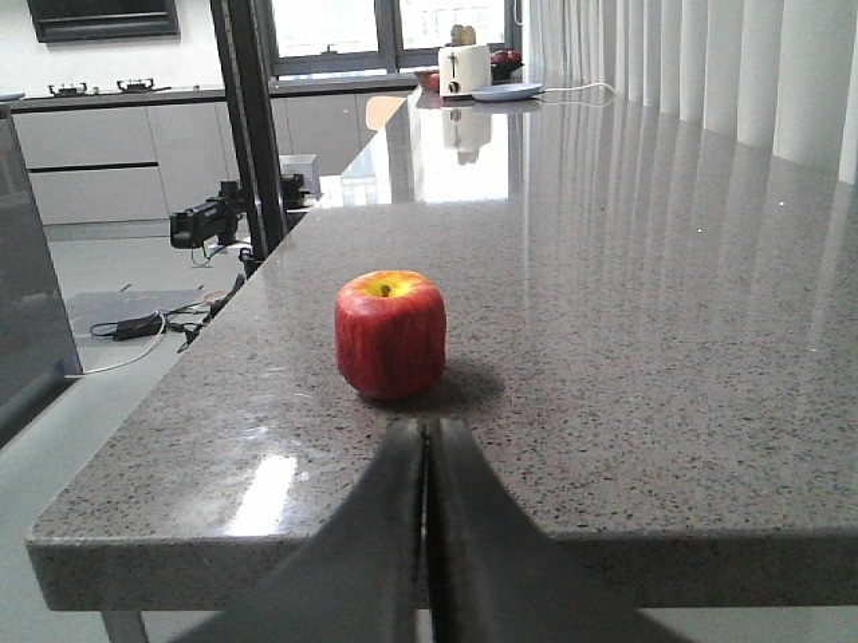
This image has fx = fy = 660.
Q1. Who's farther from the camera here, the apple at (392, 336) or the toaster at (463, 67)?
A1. The toaster is deeper.

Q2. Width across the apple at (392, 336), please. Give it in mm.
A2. Maybe 60 millimetres.

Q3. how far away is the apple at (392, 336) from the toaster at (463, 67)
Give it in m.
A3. They're about 1.964 metres apart.

